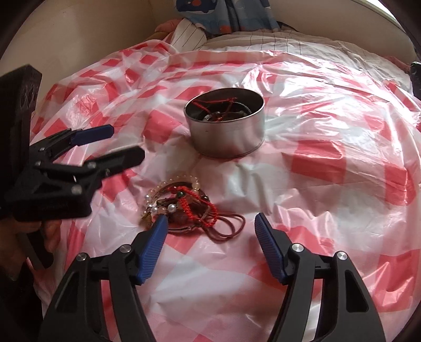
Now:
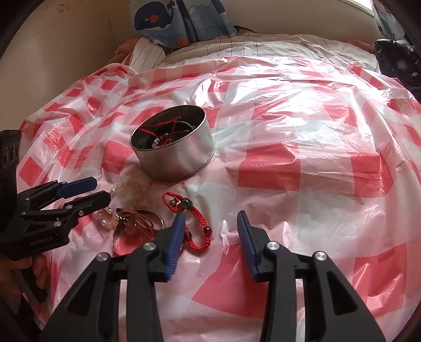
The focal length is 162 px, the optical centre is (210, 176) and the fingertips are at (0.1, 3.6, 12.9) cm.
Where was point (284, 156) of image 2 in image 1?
[332, 152]
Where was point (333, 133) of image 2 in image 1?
[371, 141]
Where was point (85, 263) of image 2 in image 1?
[114, 231]
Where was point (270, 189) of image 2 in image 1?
[319, 179]
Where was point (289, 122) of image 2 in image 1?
[335, 123]
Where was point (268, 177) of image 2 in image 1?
[319, 168]
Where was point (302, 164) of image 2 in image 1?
[348, 162]
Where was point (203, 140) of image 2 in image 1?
[259, 124]
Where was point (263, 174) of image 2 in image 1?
[315, 165]
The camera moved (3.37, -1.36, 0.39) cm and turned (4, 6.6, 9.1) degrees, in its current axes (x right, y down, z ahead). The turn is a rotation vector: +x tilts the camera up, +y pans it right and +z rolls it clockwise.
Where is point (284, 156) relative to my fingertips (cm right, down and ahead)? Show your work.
Match in image 1: (332, 152)
Lens distortion: too large to triangulate
Depth by eye ≈ 13.8 cm
Right of the camera ≈ 6.8 cm
Down from the camera ≈ -1.9 cm
From the fingertips = (right, down, depth) − fingertips = (6.8, -1.9, 13.8) − (0.1, 3.6, 12.9) = (6.7, -5.5, 0.9) cm
Is that point where the fingertips would close? no
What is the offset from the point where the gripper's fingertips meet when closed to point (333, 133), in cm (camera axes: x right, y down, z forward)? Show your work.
Match in image 1: (371, 141)
Lens distortion: too large to triangulate
Depth by eye ≈ 14.2 cm
Right of the camera ≈ 14.1 cm
Down from the camera ≈ -5.0 cm
From the fingertips = (right, down, depth) − fingertips = (14.1, -5.0, 14.2) − (0.1, 3.6, 12.9) = (14.0, -8.6, 1.3) cm
Is that point where the fingertips would close? no
